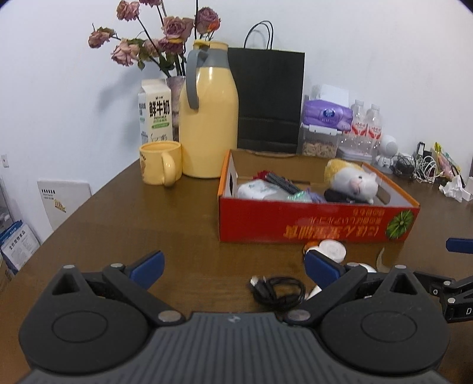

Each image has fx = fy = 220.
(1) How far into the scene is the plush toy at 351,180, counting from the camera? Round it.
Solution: 0.33 meters
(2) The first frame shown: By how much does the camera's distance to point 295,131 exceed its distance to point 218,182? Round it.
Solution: 0.09 meters
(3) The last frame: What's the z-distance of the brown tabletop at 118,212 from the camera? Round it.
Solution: 0.35 meters
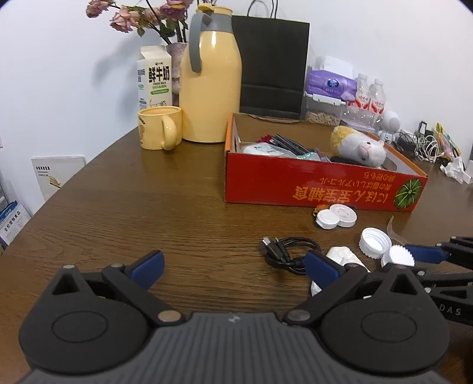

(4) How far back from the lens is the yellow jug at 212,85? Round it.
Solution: 0.40 meters
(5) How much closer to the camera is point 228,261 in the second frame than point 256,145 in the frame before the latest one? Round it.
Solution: 0.39 meters
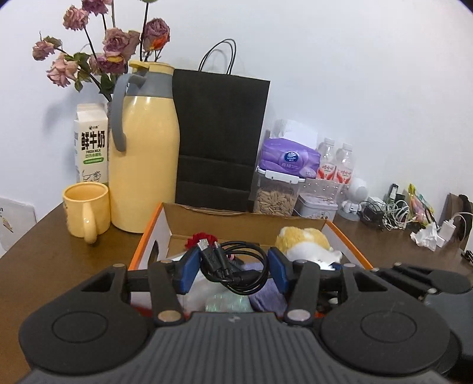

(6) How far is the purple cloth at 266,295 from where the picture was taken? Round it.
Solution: 0.23 meters
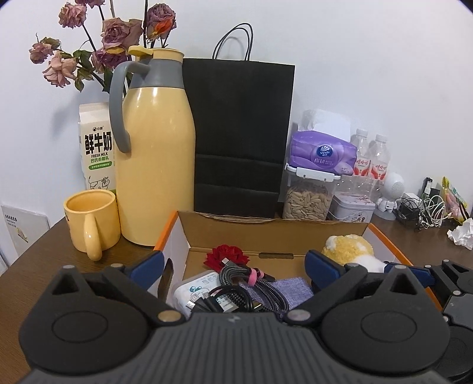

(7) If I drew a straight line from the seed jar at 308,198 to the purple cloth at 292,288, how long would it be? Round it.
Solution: 0.22 meters
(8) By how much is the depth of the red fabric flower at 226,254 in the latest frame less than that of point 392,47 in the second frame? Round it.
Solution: 0.19 meters
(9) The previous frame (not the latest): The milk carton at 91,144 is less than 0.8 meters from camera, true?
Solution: Yes
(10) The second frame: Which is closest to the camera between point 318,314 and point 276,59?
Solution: Point 318,314
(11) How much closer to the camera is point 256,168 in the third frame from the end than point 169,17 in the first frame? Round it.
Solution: 0.11 meters
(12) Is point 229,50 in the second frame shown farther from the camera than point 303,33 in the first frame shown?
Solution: No
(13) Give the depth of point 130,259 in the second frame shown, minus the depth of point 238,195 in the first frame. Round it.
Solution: -0.17 meters
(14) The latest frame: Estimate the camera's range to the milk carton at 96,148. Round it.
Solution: 0.36 meters
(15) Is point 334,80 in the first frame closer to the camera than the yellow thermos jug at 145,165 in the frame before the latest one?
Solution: No
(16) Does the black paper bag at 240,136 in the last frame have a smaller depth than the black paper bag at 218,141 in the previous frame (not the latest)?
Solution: Yes
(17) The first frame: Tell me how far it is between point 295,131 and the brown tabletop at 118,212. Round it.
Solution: 0.48 meters
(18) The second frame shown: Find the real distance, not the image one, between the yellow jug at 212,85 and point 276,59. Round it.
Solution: 0.22 meters
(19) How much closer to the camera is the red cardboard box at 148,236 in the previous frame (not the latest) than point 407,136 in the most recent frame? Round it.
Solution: 0.23 meters
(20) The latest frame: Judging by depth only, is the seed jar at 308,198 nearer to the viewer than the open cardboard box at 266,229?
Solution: No
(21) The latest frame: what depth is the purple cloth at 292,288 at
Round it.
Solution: 0.27 meters
